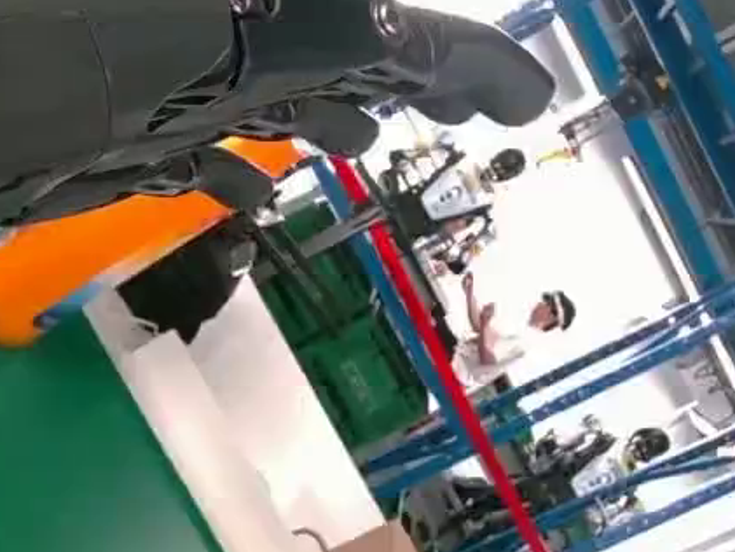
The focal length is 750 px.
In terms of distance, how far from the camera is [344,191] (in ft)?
7.78

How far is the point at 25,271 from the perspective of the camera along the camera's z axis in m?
0.52

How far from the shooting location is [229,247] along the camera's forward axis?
31.01 inches

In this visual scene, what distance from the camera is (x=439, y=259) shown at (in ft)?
13.49
